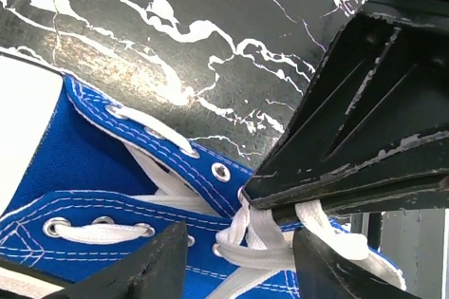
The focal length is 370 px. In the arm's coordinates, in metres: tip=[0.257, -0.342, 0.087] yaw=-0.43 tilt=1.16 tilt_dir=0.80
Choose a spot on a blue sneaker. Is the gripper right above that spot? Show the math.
Blue sneaker: at (90, 174)
Going straight down, the gripper lands at: (235, 234)
Offset right in the picture ≈ -0.052 m
Offset up in the picture ≈ 0.022 m
Picture right, in the arm's axes = (cos(yaw), sin(yaw)) = (cos(-0.43), sin(-0.43)) = (0.909, -0.417)
Picture up, in the arm's axes = (-sin(yaw), cos(yaw)) = (0.417, 0.909)
Move = offset right * picture right + offset up * picture up = -0.052 * (0.909, -0.417) + 0.022 * (0.417, 0.909) = (-0.038, 0.042) m
Target = tip + move = (0.257, -0.342) + (-0.038, 0.042) = (0.219, -0.300) m
Length of the move = sqrt((-0.038)^2 + 0.042^2) = 0.057 m
Lined up (within 0.02 m)? 0.057 >= 0.02, so no
